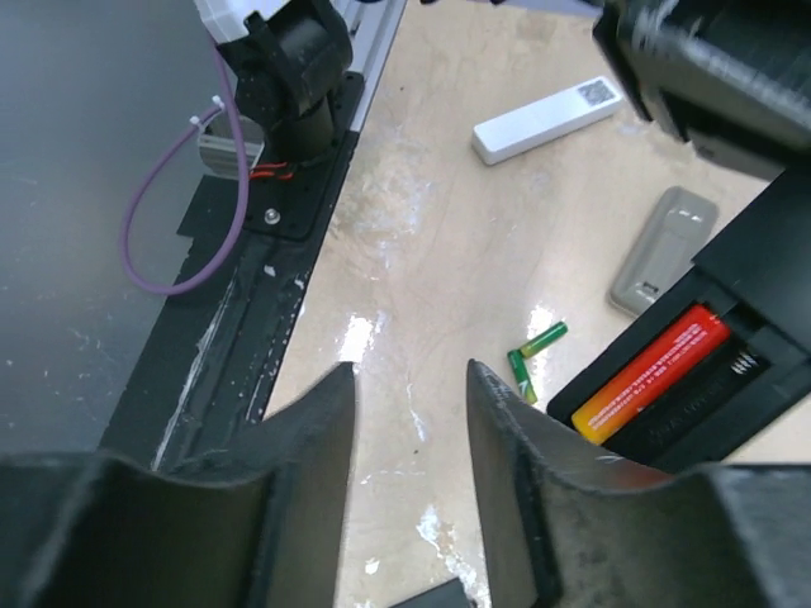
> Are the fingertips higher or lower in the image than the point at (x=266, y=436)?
higher
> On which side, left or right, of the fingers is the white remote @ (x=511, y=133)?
right
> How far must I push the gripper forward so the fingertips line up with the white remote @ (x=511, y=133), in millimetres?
336 mm
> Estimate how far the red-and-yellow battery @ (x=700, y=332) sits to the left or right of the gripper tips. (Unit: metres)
0.068 m to the right
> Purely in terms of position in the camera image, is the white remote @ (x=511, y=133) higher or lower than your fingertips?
higher
